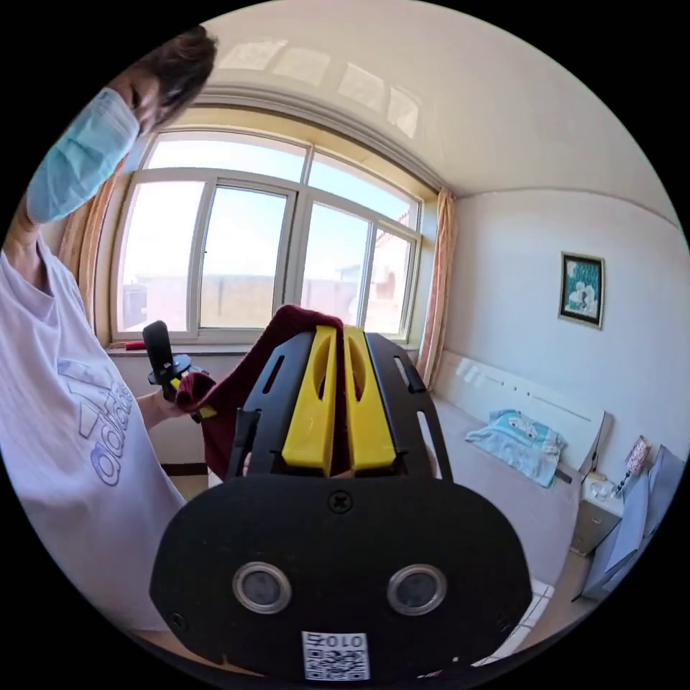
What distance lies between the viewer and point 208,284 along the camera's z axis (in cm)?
116.1

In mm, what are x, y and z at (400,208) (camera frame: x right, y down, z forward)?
(615, -1606, 1887)

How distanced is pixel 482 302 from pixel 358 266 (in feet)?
4.260

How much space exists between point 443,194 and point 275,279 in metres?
2.031

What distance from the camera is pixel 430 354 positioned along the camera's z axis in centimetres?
198.2

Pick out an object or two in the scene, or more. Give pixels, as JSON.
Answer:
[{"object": "grey bed cover", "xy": [517, 495]}, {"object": "window", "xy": [244, 262]}]

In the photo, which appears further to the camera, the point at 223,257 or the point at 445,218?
the point at 445,218

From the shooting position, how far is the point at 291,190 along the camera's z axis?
122.8cm

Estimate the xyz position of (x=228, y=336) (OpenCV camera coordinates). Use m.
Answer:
(-0.803, -0.096, 1.241)

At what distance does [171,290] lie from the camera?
1029 millimetres

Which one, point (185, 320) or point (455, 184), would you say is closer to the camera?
point (185, 320)

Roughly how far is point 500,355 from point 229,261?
95.61 inches

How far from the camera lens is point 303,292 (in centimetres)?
154.8

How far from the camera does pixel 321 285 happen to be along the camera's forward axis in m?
1.618

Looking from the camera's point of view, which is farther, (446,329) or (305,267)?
(446,329)

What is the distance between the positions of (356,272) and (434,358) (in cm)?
121.4

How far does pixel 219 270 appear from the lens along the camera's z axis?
3.867 ft

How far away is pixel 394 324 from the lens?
7.192ft
